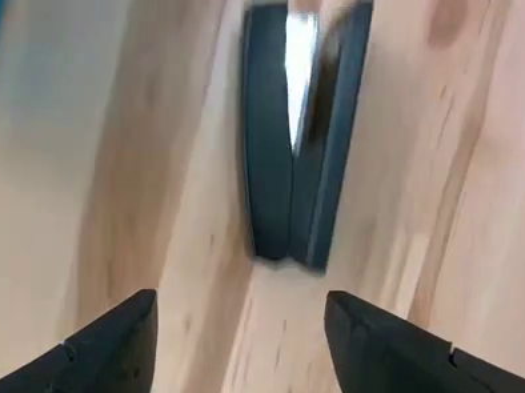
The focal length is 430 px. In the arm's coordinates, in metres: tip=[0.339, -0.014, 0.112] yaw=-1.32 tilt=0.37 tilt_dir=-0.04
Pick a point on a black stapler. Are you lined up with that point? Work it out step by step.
Black stapler: at (300, 127)
Going straight down, the gripper lands at: (201, 283)
Offset right in the picture ~ 0.041 m
Offset up in the picture ~ 0.071 m
Picture right, in the arm's axes = (cos(yaw), sin(yaw)) = (cos(-1.32), sin(-1.32)) = (0.248, -0.969)
Picture up, in the arm's axes = (-sin(yaw), cos(yaw)) = (0.969, 0.248)
Move = offset right * picture right + offset up * picture up = 0.041 * (0.248, -0.969) + 0.071 * (0.969, 0.248) = (0.079, -0.022) m
Target = tip + move = (0.339, -0.014) + (0.079, -0.022) = (0.418, -0.036) m
Distance to move = sqrt(0.079**2 + (-0.022)**2) = 0.082 m
Lined up (within 0.02 m)? 0.082 >= 0.02, so no
